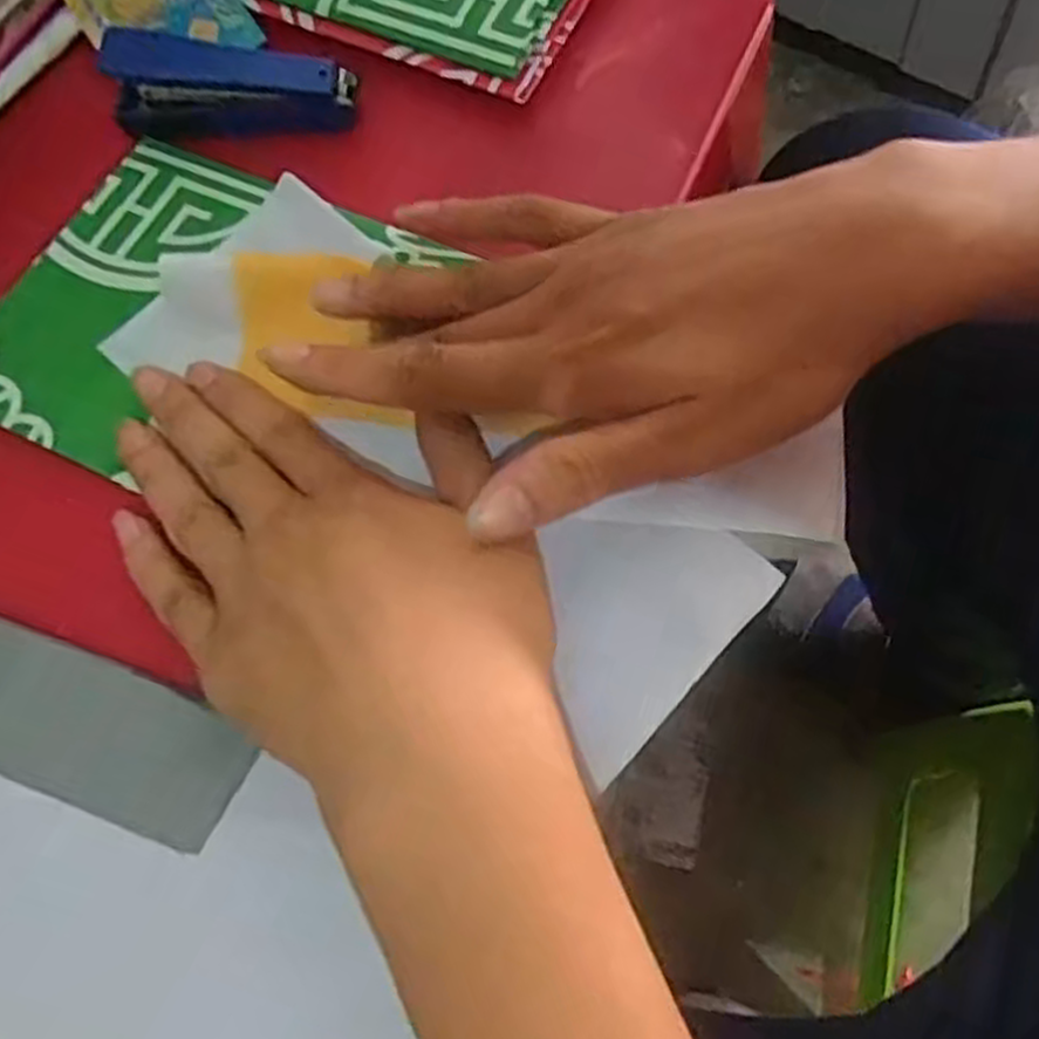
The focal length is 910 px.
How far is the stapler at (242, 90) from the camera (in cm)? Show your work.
Opposite edges: (101, 70), (356, 99)
Real size ≈ 10.3 cm
Apparent size = √((356 − 101)² + (99 − 70)²) = 257 px
Distance = focal length × real size / apparent size = 910 × 10.3 / 257 = 36.5 cm
